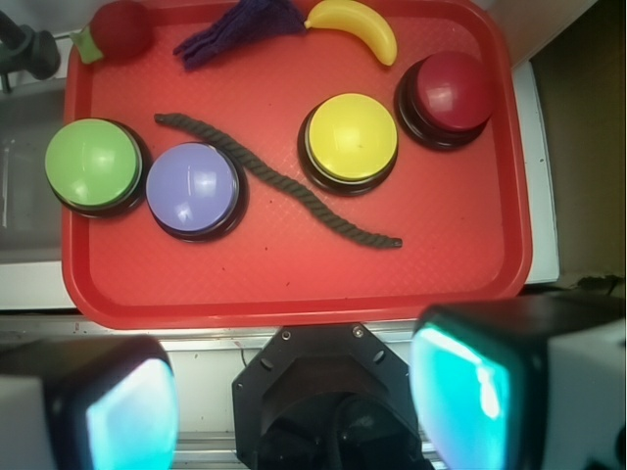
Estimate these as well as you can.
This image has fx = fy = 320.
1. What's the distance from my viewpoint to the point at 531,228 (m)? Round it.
roughly 0.28m
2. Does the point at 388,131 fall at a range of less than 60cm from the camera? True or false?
true
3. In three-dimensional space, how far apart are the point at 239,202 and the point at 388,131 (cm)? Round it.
roughly 14cm
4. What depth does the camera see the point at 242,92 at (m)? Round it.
roughly 0.30m
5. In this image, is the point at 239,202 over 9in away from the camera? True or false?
true
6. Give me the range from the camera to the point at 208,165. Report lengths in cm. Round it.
roughly 26cm
